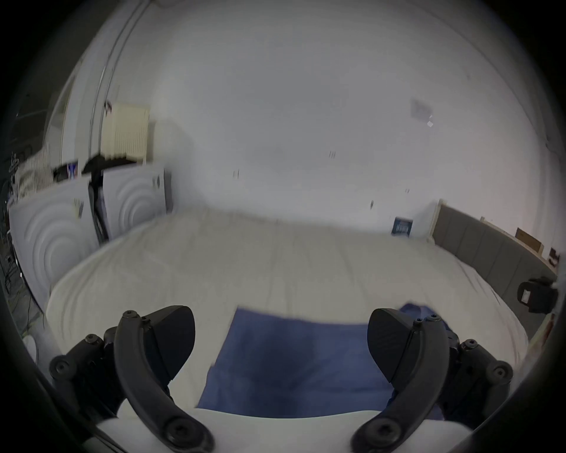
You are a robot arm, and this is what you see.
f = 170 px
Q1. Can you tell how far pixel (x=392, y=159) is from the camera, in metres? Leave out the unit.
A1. 0.954

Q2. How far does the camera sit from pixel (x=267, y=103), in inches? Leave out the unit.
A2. 36.9

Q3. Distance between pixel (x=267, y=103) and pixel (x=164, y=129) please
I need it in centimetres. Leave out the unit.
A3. 94.0

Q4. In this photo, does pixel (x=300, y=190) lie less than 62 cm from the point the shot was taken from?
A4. No

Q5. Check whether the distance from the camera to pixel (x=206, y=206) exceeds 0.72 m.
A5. Yes

